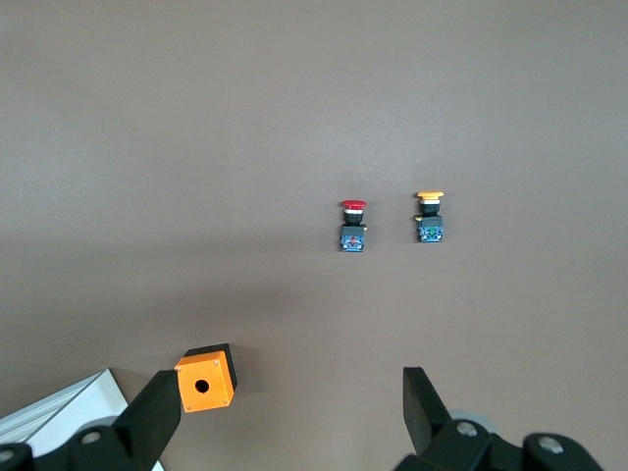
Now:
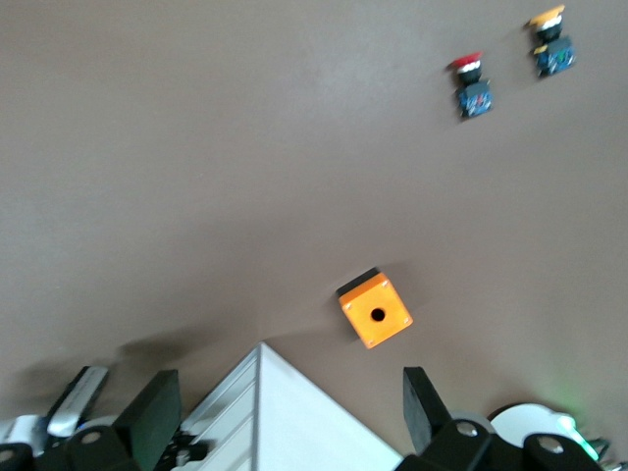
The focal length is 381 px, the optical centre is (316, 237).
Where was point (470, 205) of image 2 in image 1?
[326, 323]
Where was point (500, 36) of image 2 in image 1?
[392, 196]
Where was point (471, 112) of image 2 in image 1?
[344, 247]
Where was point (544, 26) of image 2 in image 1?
[425, 201]
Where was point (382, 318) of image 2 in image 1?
[204, 390]
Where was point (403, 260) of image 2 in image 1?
[254, 347]
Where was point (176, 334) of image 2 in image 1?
[39, 333]
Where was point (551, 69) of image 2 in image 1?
[423, 237]
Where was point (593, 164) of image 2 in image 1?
[445, 329]
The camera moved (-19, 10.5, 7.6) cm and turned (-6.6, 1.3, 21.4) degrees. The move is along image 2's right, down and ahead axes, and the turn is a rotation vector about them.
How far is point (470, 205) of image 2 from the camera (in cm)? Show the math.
Same point in image 1: (326, 323)
Lens distortion: small
Without the rotation = (326, 323) rotated by (6.6, -1.3, -21.4) degrees = (340, 271)
Disparity in x = 340 - 470 = -130 px
Pixels from centre = 340 - 316 = 24 px
Depth = (focal length · move right - pixels from centre · move ahead) / disparity = (381 · (-19) - 24 · 7.6) / (-130) = (-7239 - 182.4) / (-130) = -7421.4 / (-130) = 57.1 cm
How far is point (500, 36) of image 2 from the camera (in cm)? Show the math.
Same point in image 1: (392, 196)
Lens distortion: small
Without the rotation = (392, 196) rotated by (6.6, -1.3, -21.4) degrees = (356, 128)
Disparity in x = 356 - 500 = -144 px
Pixels from centre = 356 - 316 = 40 px
Depth = (focal length · move right - pixels from centre · move ahead) / disparity = (381 · (-19) - 40 · 7.6) / (-144) = (-7239 - 304) / (-144) = -7543 / (-144) = 52.4 cm
